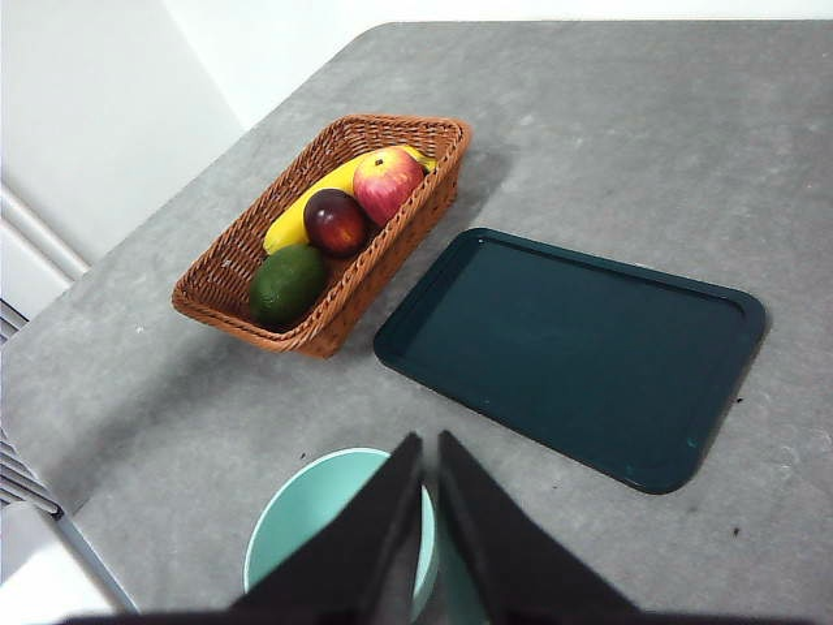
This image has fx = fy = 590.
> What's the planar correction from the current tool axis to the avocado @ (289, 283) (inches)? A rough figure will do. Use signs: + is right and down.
-5, 4
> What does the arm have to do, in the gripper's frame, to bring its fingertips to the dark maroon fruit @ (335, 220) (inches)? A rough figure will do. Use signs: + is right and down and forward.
-3, 2, 17
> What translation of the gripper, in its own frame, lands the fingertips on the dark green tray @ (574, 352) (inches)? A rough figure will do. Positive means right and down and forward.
4, 4, 11
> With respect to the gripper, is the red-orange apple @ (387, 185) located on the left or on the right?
left
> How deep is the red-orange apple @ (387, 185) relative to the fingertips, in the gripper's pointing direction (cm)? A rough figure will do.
44
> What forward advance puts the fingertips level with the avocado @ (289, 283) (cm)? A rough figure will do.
39
